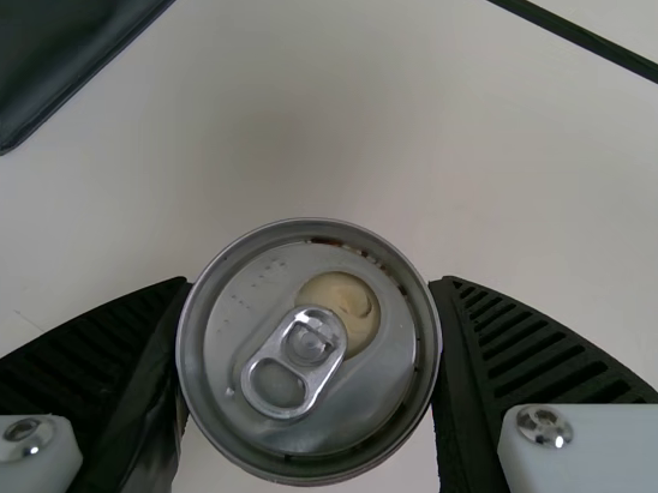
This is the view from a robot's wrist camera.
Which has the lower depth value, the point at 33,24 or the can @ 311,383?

The can @ 311,383.

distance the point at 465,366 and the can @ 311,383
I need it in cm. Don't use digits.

Three centimetres.

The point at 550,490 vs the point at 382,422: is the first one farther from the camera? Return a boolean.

False

